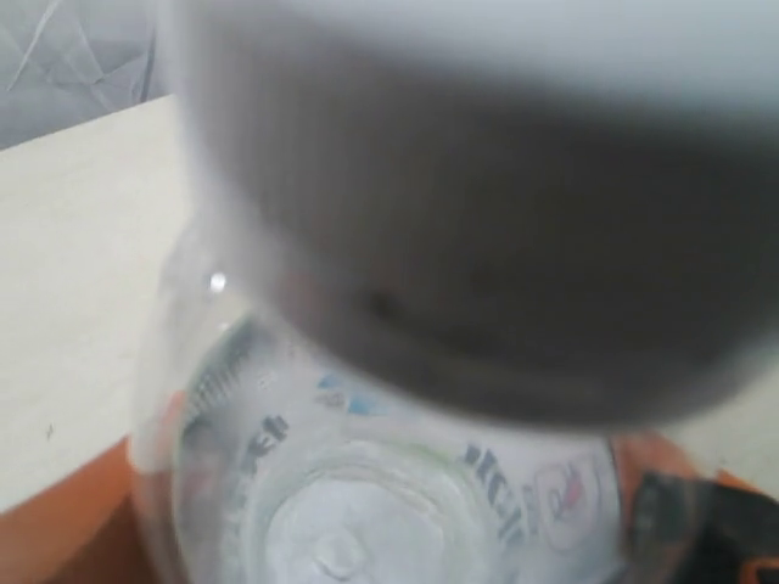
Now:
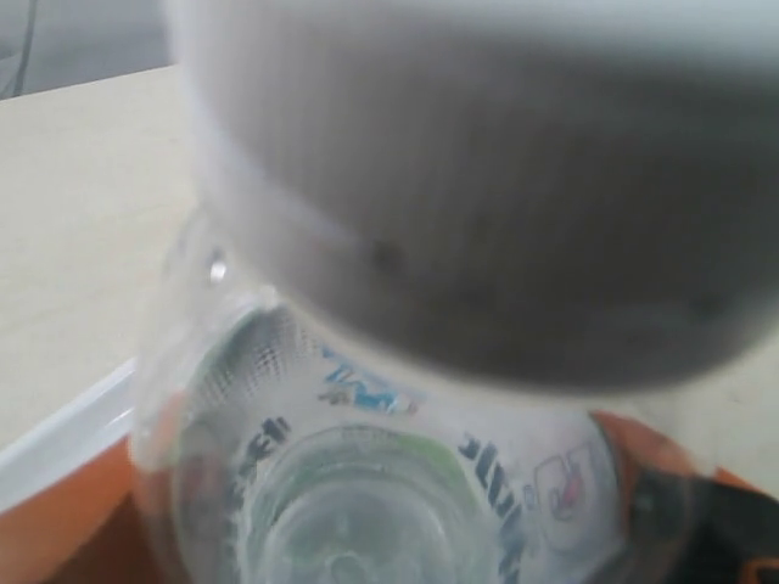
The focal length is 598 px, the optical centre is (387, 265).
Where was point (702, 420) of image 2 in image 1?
[772, 422]
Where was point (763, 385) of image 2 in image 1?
out of view
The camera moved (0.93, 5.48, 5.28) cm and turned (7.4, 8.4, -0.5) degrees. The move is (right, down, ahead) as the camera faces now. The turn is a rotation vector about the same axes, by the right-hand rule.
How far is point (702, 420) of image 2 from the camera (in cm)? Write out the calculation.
In image 1: (772, 422)
Lens distortion: small
Corrected for the turn = (772, 422) rotated by (-7.4, -8.4, 0.5) degrees = (669, 495)
Shift in y = 495 - 420 = 75 px
Pixels from centre = 495 - 265 = 230 px
Depth = (focal length · move down - pixels from centre · move ahead) / shift = (598 · 5.48 - 230 · 5.28) / 75 = (3277.04 - 1214.4) / 75 = 2062.64 / 75 = 27.5 cm
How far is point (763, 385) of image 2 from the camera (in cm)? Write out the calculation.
In image 1: out of view, so can't triangulate
Estimated depth ≈ 29.1 cm
